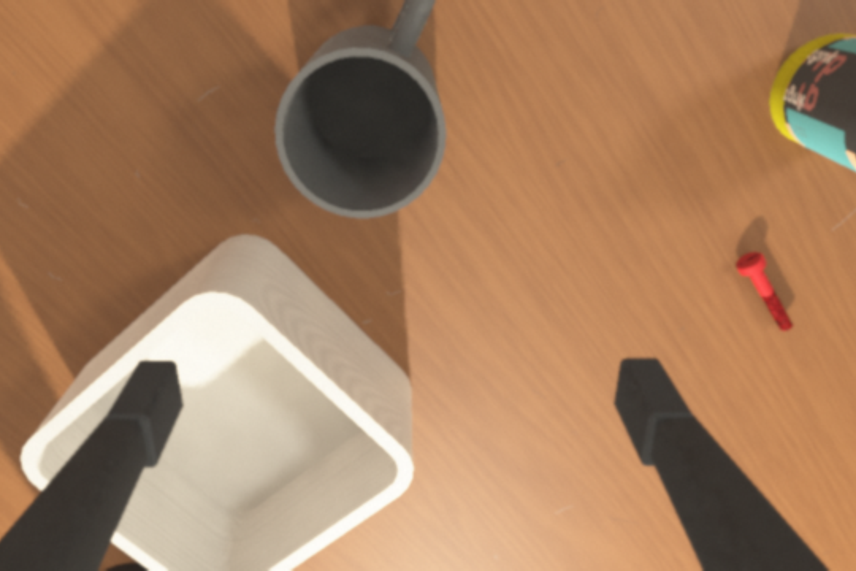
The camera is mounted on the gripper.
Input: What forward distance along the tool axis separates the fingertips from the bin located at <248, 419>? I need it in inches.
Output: 10.8 in
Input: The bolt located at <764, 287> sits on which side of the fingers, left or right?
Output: right
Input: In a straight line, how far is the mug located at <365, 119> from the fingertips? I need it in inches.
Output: 10.9 in
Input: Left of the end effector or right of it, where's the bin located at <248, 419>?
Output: left
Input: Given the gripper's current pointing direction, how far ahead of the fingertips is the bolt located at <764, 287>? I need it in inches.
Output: 10.4 in
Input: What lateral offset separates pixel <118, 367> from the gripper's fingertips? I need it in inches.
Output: left 5.5 in
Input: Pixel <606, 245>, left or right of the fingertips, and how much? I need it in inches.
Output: right 4.7 in
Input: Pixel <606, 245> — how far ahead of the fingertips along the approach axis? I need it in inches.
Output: 10.9 in
